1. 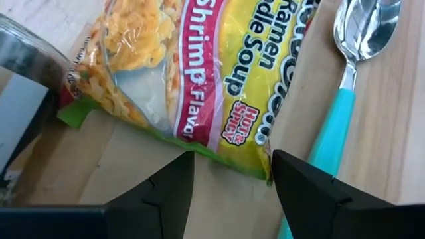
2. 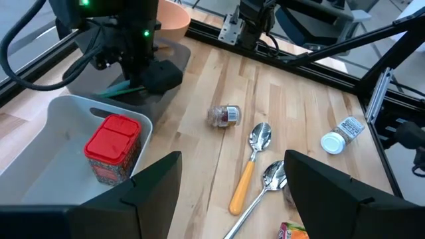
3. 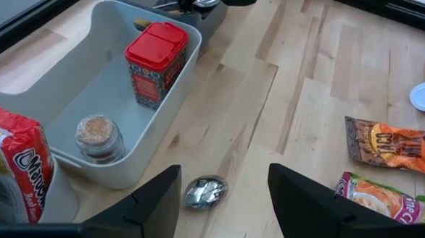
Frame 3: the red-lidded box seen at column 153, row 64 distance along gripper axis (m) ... 0.143
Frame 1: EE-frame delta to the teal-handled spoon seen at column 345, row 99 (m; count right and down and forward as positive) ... [+0.065, -0.025, +0.023]
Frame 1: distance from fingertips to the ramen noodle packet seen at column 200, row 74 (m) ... 0.046
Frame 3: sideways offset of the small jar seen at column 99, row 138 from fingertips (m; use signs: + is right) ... -0.102
